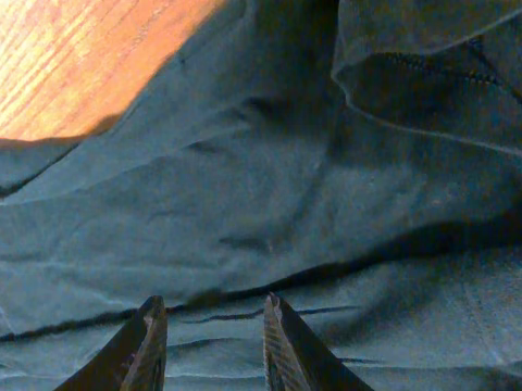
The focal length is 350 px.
the grey garment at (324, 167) along-axis distance ahead of gripper: 66 millimetres
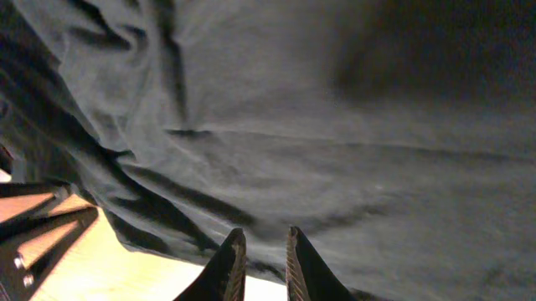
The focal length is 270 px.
the black garment at (328, 116) along-axis distance ahead of gripper: 59 millimetres
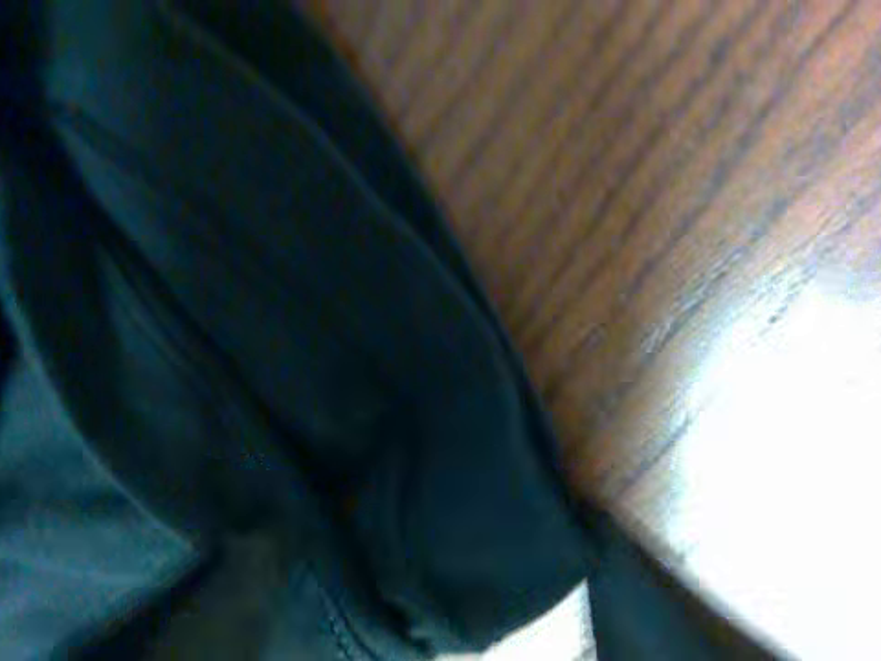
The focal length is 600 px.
the black garment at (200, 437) along-axis distance ahead of gripper: 10 millimetres
